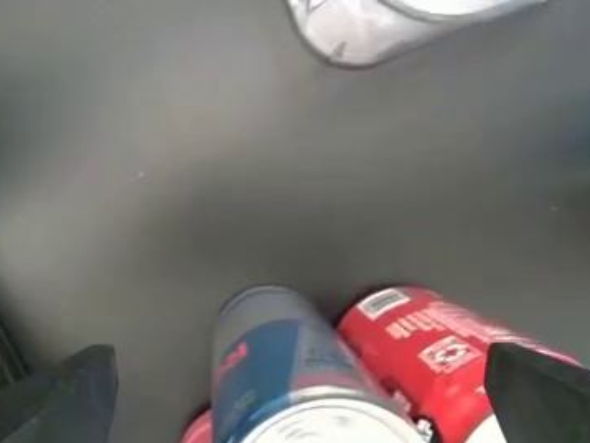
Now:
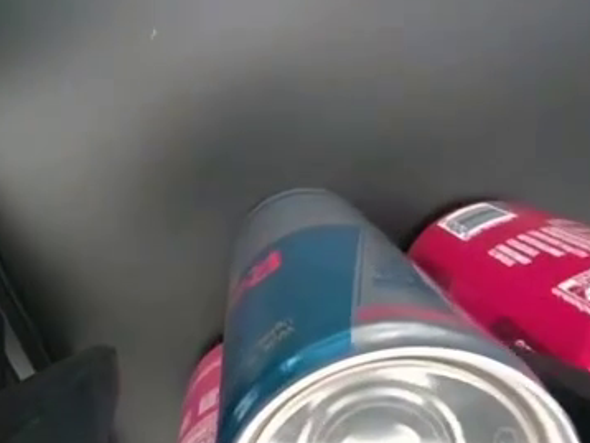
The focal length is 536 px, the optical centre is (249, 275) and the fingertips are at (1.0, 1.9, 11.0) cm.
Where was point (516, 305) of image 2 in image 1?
[396, 366]
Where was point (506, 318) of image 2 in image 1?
[390, 375]
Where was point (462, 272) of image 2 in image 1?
[368, 343]
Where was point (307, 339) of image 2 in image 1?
[264, 401]
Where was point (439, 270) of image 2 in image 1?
[355, 341]
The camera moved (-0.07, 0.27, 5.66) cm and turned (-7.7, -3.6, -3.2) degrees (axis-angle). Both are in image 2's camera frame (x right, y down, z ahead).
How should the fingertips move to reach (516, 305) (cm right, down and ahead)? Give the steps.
In image 1: (396, 366)
Lens distortion: small
Corrected for the turn = (396, 366) rotated by (7.7, 3.6, 3.2) degrees = (427, 303)
Parallax in x = 427 − 516 = -89 px
Pixels from centre = 427 − 249 = 178 px
Depth = (focal length × move right − pixels from centre × move ahead) / parallax = (536 × (-0.07) − 178 × 5.66) / (-89) = (-37.52 − 1007.48) / (-89) = -1045 / (-89) = 11.7 cm
Right of the camera = (x − centre x) × depth / focal length = (516 − 249) × 11.7 / 536 = 5.8 cm
Down from the camera = (y − centre y) × depth / focal length = (305 − 275) × 11.7 / 536 = 0.7 cm
From the fingertips = (right, down, depth) − fingertips = (5.8, 0.7, 11.7) − (1.0, 1.9, 11.0) = (4.8, -1.2, 0.7) cm
Between the fingers? maybe
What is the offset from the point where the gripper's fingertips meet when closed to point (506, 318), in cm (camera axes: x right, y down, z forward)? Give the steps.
In image 1: (390, 375)
Lens distortion: small
Corrected for the turn = (390, 375) rotated by (7.7, 3.6, 3.2) degrees = (420, 312)
Parallax in x = 420 − 506 = -86 px
Pixels from centre = 420 − 249 = 171 px
Depth = (focal length × move right − pixels from centre × move ahead) / parallax = (536 × (-0.07) − 171 × 5.66) / (-86) = (-37.52 − 967.86) / (-86) = -1005.38 / (-86) = 11.7 cm
Right of the camera = (x − centre x) × depth / focal length = (506 − 249) × 11.7 / 536 = 5.6 cm
Down from the camera = (y − centre y) × depth / focal length = (318 − 275) × 11.7 / 536 = 0.9 cm
From the fingertips = (right, down, depth) − fingertips = (5.6, 0.9, 11.7) − (1.0, 1.9, 11.0) = (4.6, -1.0, 0.7) cm
Between the fingers? maybe
